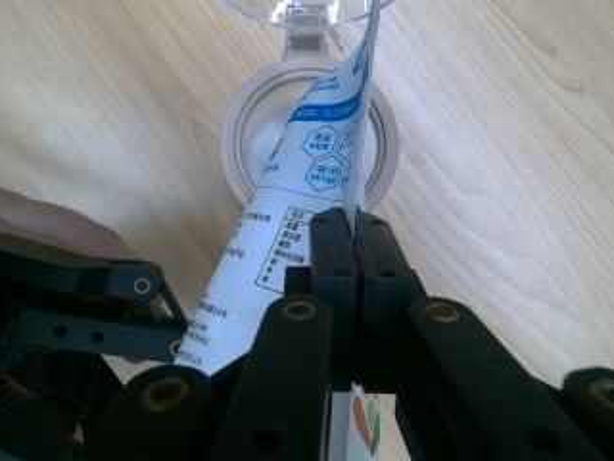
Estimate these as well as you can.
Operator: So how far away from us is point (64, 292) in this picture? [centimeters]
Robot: 15.1 centimeters.
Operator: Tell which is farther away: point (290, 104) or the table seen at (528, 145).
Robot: The table seen at (528, 145).
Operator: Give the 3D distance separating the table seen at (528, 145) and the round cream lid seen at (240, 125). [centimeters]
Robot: 20.2 centimeters.
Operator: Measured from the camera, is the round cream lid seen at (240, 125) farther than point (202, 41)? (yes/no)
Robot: No.
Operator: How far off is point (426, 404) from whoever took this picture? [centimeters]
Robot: 6.7 centimeters.
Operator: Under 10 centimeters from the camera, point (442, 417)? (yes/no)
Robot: Yes.
